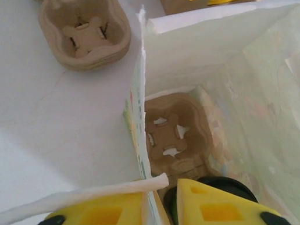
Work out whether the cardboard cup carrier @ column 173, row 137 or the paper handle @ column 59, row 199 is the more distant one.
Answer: Checking the cardboard cup carrier @ column 173, row 137 against the paper handle @ column 59, row 199, the farther from the camera turns out to be the cardboard cup carrier.
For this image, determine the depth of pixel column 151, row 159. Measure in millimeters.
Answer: The range from the camera to pixel column 151, row 159 is 325 mm.
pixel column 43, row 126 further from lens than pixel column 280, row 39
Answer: yes
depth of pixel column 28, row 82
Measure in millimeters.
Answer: From the lens, pixel column 28, row 82 is about 332 mm away.
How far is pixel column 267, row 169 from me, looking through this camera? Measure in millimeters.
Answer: Along the camera's viewing axis, pixel column 267, row 169 is 226 mm out.
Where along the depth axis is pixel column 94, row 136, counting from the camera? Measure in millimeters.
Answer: The distance from the camera to pixel column 94, row 136 is 335 mm.
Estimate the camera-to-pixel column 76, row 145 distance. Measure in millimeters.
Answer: Pixel column 76, row 145 has a depth from the camera of 328 mm.
